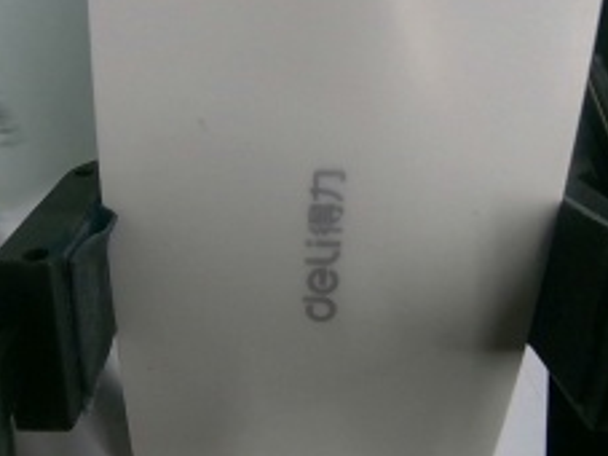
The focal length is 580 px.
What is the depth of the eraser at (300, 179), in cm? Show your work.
Physical span ≈ 6.5 cm
Endpoints: (103, 179), (566, 179)
Span in the image = 566 - 103 = 463 px
Distance = focal length * physical span / span in the image = 580 * 6.5 / 463 = 8.1 cm
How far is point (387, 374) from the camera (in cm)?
9.0
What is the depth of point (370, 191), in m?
0.08
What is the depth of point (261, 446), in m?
0.10
